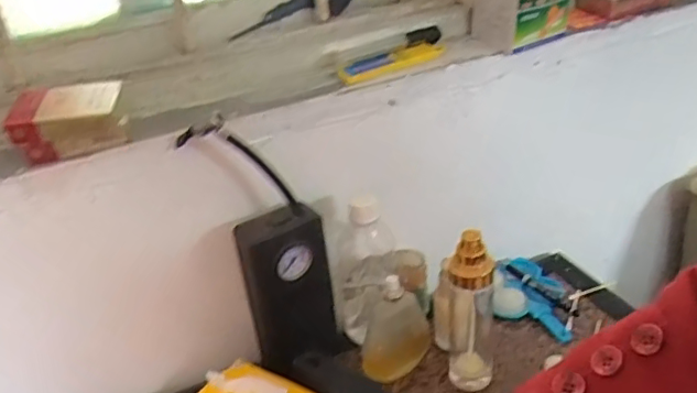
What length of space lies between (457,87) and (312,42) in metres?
0.17

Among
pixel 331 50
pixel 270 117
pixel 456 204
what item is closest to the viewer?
pixel 270 117

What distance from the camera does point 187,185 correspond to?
0.61 meters

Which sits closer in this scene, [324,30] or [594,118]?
[324,30]

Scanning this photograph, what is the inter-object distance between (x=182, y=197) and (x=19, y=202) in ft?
0.47

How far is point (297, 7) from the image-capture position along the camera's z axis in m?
0.71

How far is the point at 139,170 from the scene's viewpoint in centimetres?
58.6

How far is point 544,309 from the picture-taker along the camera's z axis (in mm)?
703

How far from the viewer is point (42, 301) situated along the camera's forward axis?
623 millimetres

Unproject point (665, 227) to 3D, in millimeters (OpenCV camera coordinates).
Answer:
(417, 41, 821)

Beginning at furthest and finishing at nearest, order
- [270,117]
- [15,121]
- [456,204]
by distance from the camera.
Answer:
[456,204], [270,117], [15,121]

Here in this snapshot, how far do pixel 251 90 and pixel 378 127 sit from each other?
13.8 centimetres

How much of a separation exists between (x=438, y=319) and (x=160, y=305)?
0.987 feet

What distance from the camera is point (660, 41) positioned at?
74.9 cm

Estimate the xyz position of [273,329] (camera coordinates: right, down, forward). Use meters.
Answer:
(-0.078, 0.139, 0.654)

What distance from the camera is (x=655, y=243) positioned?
82.3cm

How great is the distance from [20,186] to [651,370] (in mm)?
507

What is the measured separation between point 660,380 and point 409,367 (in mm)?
339

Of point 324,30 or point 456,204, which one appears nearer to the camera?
point 324,30

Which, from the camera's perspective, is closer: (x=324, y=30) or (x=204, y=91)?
(x=204, y=91)

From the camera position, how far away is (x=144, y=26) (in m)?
0.65

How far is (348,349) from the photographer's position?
697 mm

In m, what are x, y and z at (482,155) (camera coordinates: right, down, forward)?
(0.166, -0.050, 0.771)
